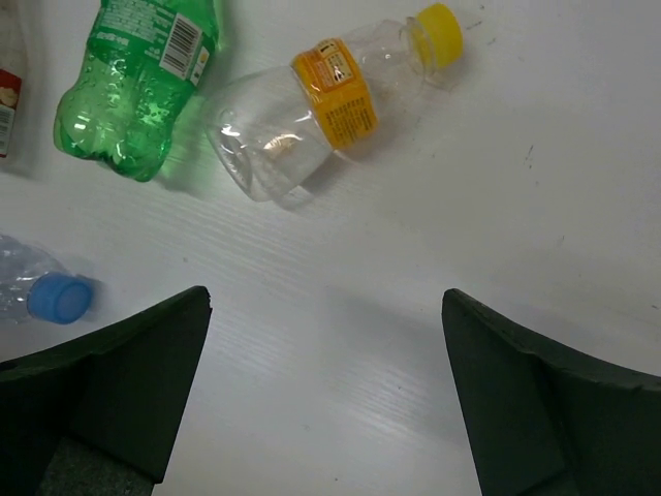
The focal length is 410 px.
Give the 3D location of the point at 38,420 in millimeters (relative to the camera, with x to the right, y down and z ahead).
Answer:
(-50, 29, 67)

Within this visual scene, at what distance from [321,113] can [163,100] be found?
0.320 feet

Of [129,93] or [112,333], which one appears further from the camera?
[129,93]

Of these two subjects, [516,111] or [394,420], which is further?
[394,420]

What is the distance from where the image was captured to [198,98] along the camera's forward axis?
0.270m

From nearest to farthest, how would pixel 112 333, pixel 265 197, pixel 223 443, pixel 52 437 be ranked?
pixel 52 437 → pixel 112 333 → pixel 265 197 → pixel 223 443

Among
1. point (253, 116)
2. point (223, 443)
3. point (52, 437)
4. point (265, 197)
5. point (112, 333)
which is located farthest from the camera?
point (223, 443)

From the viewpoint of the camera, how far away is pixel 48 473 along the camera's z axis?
7.1cm

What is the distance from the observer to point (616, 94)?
0.780ft

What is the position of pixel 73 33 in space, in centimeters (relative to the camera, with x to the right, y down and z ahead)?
(-18.4, -14.6, 27.7)

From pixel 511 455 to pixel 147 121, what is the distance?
9.28 inches

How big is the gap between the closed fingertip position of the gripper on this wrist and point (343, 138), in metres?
0.104

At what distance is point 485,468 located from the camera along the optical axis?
0.104m

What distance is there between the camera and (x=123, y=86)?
220mm

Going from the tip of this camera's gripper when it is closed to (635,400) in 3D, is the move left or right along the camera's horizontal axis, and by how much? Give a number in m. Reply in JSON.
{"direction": "right", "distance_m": 0.044}

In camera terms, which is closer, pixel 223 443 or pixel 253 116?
pixel 253 116

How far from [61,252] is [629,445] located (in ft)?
1.105

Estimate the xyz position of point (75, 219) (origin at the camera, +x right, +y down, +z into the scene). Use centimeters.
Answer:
(-18.8, -1.8, 28.6)

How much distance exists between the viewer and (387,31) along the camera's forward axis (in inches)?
8.36

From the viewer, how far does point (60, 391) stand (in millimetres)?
72

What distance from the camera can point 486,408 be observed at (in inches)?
4.08

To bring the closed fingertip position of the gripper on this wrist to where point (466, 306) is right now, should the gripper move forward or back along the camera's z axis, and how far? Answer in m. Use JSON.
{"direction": "back", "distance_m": 0.027}

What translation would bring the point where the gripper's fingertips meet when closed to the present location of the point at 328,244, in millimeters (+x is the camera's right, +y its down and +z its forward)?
(-1, -20, 116)

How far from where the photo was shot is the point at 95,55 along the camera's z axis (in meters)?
0.219

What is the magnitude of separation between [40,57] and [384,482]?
1.239ft

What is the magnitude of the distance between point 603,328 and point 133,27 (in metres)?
0.323
